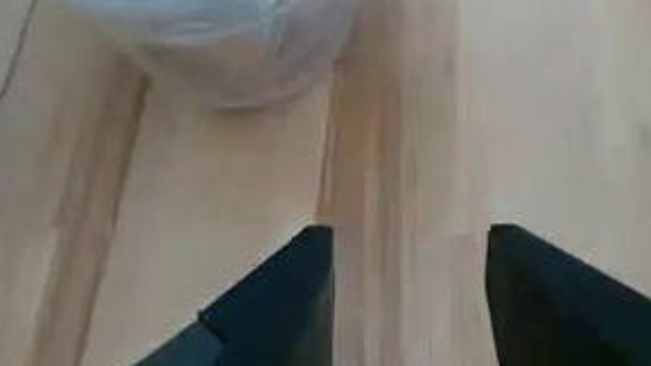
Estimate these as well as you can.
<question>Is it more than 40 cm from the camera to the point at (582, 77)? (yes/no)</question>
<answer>No.</answer>
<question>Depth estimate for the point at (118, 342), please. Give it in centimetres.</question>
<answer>24.7</answer>
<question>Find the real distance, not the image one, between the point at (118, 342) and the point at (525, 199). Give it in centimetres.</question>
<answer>14.1</answer>
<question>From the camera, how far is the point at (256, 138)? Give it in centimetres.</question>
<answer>26.4</answer>
